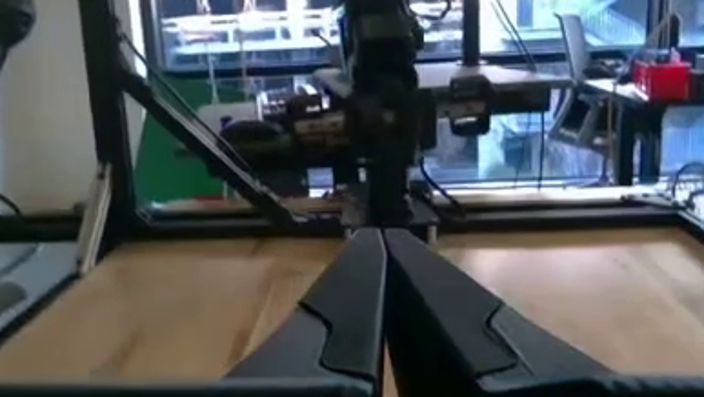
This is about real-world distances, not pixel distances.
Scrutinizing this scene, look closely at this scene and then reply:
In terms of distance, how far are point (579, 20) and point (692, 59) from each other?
3.744ft

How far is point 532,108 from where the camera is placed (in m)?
1.157

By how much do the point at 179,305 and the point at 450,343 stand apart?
58.1cm

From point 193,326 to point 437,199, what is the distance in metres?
0.396

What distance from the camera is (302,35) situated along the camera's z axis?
3492 mm

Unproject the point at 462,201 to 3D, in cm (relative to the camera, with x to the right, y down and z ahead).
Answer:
(15.7, 0.3, 84.7)

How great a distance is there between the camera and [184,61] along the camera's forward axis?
3.563 meters

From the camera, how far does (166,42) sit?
354.4 cm

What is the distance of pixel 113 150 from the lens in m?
0.775

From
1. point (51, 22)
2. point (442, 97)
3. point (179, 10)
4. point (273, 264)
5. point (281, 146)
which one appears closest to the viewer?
point (442, 97)

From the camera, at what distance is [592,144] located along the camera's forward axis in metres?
3.128

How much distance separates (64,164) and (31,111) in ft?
1.146

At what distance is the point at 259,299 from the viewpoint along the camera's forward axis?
61.2cm

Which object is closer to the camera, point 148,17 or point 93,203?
point 93,203

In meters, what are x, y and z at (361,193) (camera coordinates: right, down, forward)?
(0.013, -0.008, 0.861)

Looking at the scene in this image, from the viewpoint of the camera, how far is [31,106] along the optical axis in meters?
3.247

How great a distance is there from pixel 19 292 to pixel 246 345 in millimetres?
314

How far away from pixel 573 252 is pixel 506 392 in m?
0.690

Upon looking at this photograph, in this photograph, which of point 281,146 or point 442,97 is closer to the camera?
point 442,97

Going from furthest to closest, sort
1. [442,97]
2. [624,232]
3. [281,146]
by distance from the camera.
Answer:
[281,146]
[624,232]
[442,97]

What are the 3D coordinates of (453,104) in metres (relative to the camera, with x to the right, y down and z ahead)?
(0.092, -0.086, 0.534)

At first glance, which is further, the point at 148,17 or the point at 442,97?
the point at 148,17

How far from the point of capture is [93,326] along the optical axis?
570 millimetres
